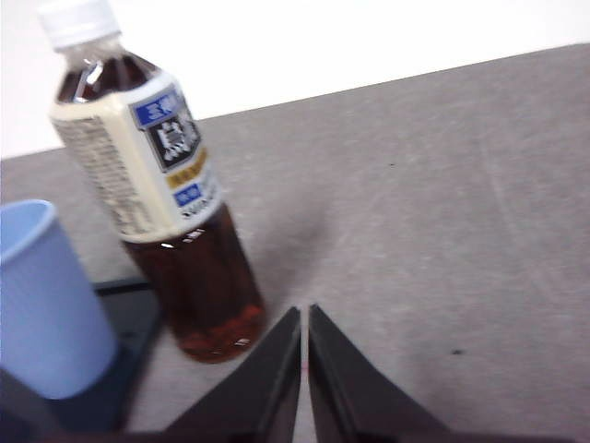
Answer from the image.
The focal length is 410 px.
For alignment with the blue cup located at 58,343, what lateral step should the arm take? 143mm to the left
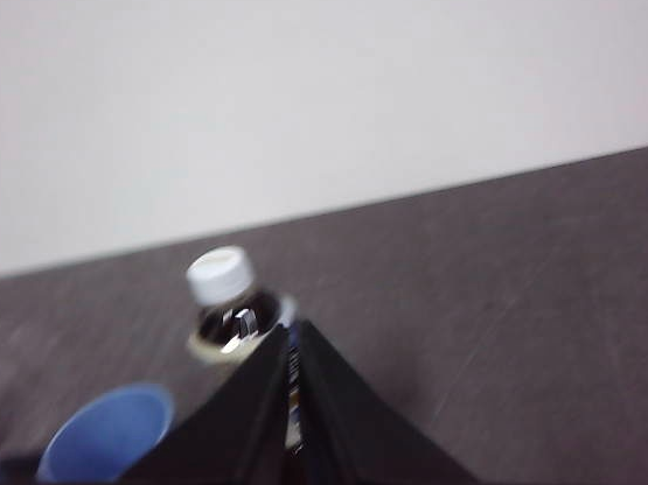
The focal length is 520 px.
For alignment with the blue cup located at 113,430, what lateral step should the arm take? 122mm to the left
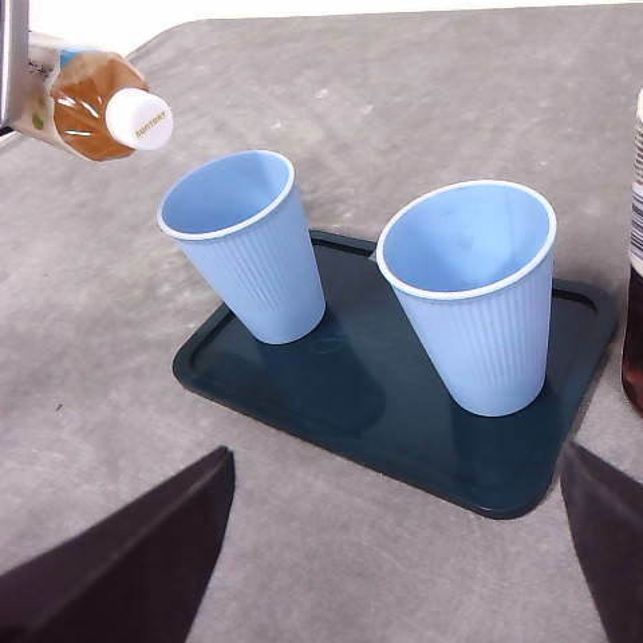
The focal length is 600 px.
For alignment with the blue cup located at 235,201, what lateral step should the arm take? 103mm to the left
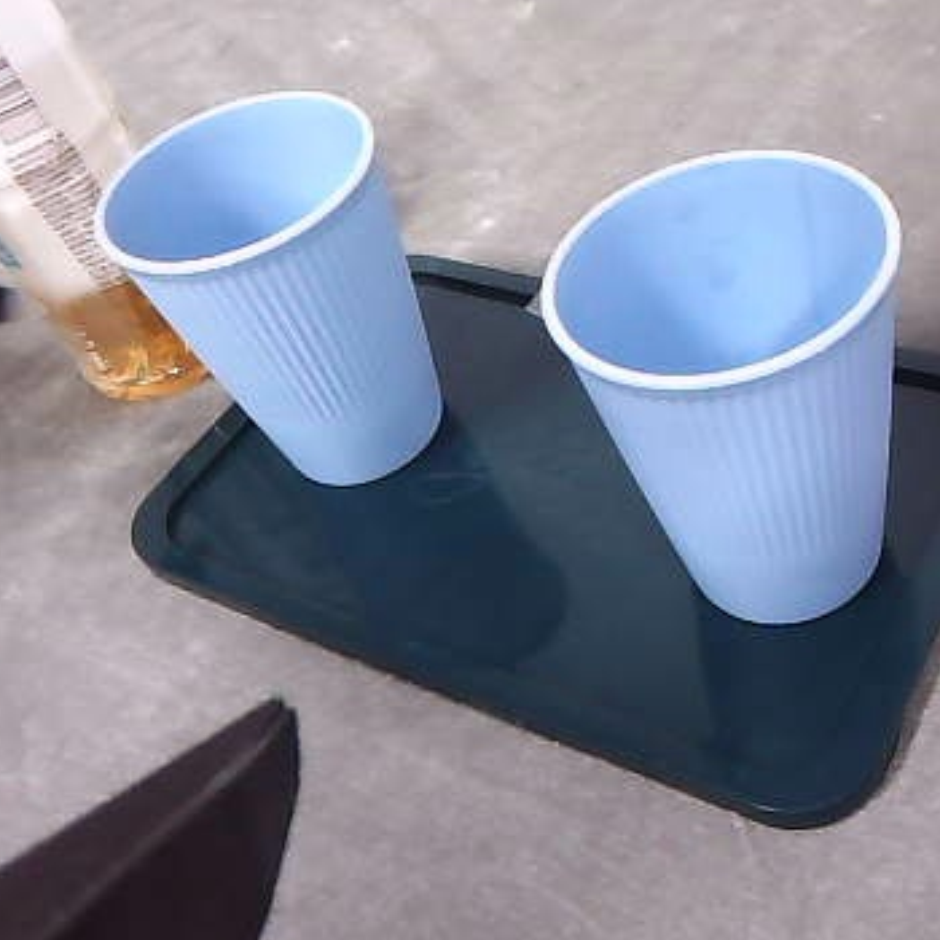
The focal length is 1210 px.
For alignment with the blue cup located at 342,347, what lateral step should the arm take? 83mm to the left
